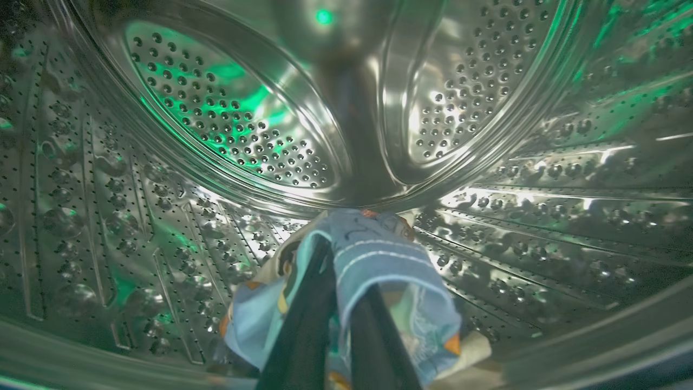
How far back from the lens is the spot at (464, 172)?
Approximately 12.6 inches.
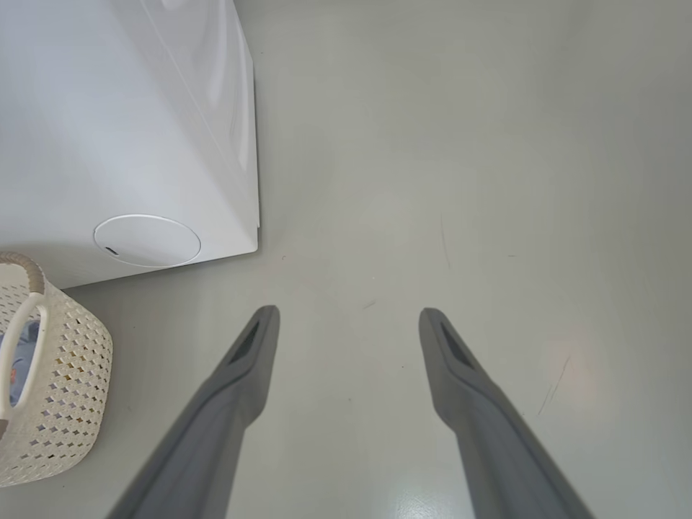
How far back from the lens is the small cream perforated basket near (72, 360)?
Approximately 12.9 inches.
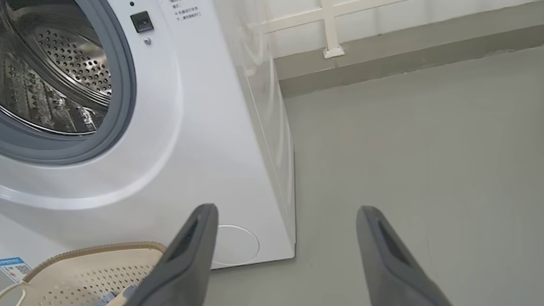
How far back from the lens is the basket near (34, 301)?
Approximately 22.7 inches.
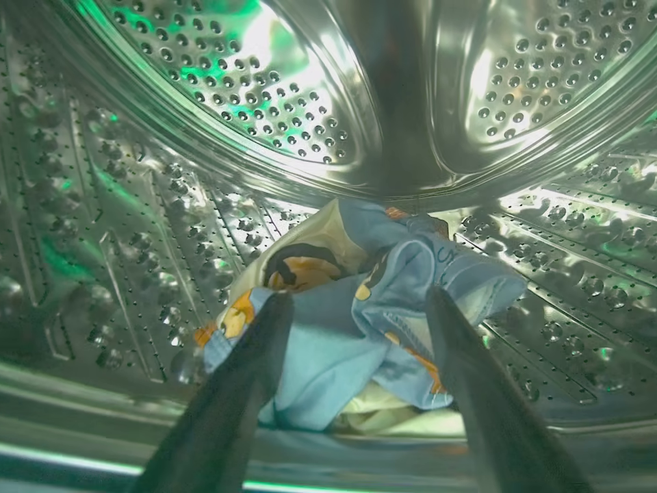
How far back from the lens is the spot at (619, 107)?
Approximately 8.6 inches.
